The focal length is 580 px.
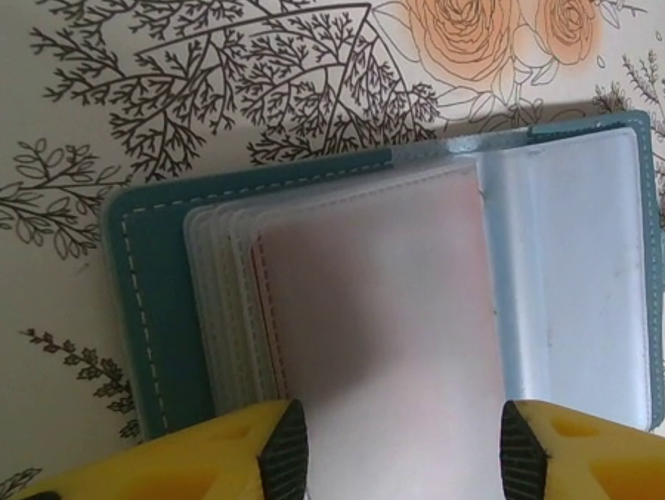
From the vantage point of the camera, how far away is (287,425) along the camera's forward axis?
8.4cm

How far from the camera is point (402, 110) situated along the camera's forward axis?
12.7 centimetres

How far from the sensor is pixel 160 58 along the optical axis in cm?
9.8

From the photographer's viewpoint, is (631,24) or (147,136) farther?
(631,24)

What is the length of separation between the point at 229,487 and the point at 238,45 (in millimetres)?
74

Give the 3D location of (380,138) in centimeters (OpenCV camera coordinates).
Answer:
(1.1, -2.4, 12.4)

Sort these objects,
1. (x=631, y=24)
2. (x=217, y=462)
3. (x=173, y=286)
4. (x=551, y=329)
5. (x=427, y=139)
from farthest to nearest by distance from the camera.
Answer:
1. (x=631, y=24)
2. (x=551, y=329)
3. (x=427, y=139)
4. (x=173, y=286)
5. (x=217, y=462)

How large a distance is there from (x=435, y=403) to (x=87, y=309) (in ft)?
0.22

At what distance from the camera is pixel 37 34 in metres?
0.09

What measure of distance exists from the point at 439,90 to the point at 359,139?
2.6 cm

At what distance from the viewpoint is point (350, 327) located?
105 millimetres

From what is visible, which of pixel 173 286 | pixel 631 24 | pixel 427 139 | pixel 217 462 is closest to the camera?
pixel 217 462

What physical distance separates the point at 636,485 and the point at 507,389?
77 millimetres

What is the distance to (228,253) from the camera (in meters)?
0.09

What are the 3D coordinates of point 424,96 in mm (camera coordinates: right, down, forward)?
(21, -35, 130)

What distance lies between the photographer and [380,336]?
0.11 m

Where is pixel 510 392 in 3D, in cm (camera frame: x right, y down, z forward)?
(4.5, 3.6, 14.5)

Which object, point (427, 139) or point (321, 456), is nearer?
point (321, 456)

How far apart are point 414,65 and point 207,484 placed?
0.310ft

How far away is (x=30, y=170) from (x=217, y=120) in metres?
0.03

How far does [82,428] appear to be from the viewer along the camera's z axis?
0.321ft

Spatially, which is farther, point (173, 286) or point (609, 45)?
point (609, 45)

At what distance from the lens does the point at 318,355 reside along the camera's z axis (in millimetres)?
101
